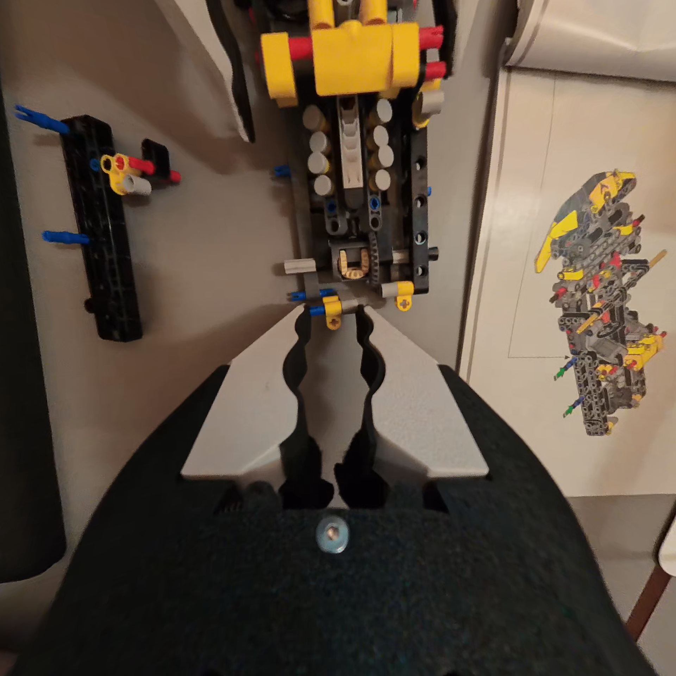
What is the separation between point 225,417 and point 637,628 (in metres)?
0.419

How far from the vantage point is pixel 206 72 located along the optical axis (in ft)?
0.311

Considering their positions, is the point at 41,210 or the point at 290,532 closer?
the point at 290,532

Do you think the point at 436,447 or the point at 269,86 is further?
the point at 269,86

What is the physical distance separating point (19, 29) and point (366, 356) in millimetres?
215

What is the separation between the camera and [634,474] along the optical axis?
209 millimetres

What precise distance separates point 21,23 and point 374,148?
0.172 meters

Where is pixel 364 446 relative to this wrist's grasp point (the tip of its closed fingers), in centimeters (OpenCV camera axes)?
(1.8, 8.6, 3.2)

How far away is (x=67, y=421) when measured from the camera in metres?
0.173

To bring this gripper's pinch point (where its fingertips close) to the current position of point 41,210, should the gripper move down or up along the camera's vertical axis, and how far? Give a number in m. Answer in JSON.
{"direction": "up", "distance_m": 0.051}

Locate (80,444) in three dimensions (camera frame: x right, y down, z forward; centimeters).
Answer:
(-16.1, 6.6, 17.7)

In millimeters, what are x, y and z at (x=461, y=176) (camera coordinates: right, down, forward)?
(68, -89, 156)

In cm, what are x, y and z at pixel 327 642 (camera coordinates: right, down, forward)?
(-0.1, 4.1, 3.9)

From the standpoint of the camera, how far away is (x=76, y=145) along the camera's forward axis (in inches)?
5.19

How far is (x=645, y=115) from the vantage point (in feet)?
0.494

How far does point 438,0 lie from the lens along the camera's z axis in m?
0.089

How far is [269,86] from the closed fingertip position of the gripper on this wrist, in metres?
0.092

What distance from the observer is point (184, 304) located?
16.2 centimetres

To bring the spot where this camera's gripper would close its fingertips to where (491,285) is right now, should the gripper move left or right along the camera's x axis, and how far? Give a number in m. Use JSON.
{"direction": "right", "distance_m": 0.093}

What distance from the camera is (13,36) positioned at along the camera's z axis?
129 millimetres

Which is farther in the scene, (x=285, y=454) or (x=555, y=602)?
(x=285, y=454)

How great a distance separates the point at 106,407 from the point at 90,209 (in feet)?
0.370

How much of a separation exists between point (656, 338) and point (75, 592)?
0.288m

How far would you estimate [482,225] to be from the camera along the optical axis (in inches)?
6.28

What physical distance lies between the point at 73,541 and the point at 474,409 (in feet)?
0.894

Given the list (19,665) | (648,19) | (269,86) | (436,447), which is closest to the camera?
(19,665)

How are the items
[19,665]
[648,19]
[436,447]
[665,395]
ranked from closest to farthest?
[19,665]
[436,447]
[648,19]
[665,395]
